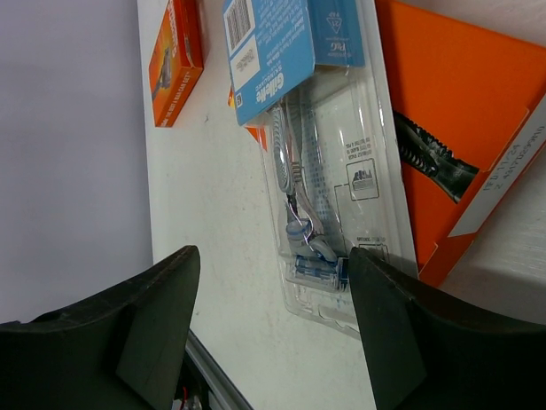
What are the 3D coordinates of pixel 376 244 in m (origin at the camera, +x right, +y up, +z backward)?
(0.041, -0.016, -0.138)

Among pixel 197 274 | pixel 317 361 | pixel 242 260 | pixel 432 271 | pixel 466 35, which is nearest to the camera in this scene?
pixel 466 35

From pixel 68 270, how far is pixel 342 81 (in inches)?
29.69

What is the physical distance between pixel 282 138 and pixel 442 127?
70mm

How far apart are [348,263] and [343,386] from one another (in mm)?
102

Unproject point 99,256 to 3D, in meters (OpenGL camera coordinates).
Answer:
(-0.370, -0.109, -0.743)

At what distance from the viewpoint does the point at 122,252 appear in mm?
765

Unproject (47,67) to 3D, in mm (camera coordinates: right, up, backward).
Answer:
(-445, 271, -683)

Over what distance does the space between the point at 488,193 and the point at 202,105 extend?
34.7 cm

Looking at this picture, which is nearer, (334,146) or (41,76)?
(334,146)

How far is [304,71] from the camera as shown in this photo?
0.423 ft

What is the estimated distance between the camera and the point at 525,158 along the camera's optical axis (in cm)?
10.5

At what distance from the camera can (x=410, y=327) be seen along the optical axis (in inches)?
3.19

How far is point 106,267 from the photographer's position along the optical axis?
75.1cm

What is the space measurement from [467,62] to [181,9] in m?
0.365

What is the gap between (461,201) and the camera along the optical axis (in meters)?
0.109

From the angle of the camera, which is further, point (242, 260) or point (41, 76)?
point (41, 76)

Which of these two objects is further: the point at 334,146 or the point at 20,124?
the point at 20,124

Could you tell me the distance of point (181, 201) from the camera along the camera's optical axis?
521mm

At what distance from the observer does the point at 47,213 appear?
69.5 centimetres

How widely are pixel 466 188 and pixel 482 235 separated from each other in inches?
1.22

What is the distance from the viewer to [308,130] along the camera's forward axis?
162 mm

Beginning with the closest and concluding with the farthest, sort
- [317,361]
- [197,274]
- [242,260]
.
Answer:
[197,274] < [317,361] < [242,260]
